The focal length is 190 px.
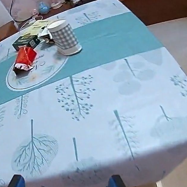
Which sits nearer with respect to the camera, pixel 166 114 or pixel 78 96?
pixel 166 114

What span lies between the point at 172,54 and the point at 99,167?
1297 mm

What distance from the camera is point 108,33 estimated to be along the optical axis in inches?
19.14

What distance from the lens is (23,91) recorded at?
42.8 cm

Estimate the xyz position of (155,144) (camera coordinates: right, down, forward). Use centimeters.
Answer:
(9.4, 7.1, 25.3)

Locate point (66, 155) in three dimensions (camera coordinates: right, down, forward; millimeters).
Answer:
(-42, 100, 281)

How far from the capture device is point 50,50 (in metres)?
0.517

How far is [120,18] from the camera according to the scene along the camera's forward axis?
0.533 m

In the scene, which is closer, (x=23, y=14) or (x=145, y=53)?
(x=145, y=53)

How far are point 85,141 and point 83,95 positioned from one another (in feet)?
0.333

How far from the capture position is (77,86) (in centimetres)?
38.0

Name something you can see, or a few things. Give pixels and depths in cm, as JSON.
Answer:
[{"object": "desk", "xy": [126, 134], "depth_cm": 27.8}]

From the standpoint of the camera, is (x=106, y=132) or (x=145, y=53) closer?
(x=106, y=132)

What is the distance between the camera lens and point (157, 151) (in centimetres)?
25.0

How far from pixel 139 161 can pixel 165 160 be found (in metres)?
0.052

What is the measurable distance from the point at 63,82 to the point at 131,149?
216 mm

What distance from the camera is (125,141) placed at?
27.1 cm

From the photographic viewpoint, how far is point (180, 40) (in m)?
1.405
